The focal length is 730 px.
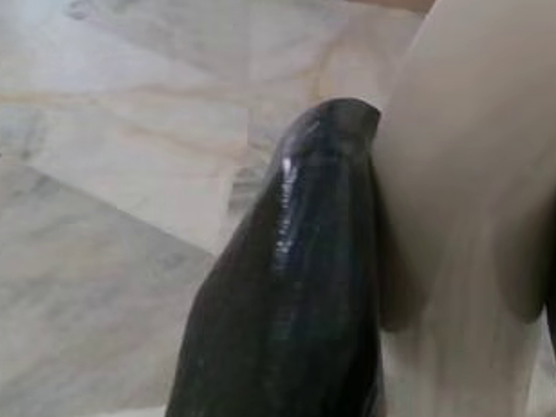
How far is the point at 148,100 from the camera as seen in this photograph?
3.822 ft

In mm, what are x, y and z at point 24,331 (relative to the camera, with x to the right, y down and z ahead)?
(-294, 140, 906)

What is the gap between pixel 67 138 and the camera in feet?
3.618

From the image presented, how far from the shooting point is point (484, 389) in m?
0.098

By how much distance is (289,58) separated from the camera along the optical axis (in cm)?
125.2

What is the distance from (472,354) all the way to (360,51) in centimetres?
123.2

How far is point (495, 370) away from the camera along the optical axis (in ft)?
0.312

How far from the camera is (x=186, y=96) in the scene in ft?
3.858

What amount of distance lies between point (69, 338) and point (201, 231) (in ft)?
0.688

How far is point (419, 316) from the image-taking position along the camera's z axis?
3.40 inches

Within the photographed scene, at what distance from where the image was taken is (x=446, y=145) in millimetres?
68

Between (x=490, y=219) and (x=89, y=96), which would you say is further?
(x=89, y=96)

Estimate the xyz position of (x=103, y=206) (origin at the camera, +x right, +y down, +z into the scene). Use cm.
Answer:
(-23.4, -0.6, 102.1)

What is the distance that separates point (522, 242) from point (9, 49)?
127.4 centimetres

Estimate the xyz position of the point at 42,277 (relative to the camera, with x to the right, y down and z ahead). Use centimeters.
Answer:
(-28.9, 8.1, 94.9)

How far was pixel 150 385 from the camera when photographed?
868 millimetres

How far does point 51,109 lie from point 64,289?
333 mm

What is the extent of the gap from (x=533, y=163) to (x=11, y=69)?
1234 mm

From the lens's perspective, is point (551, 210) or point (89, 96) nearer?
point (551, 210)
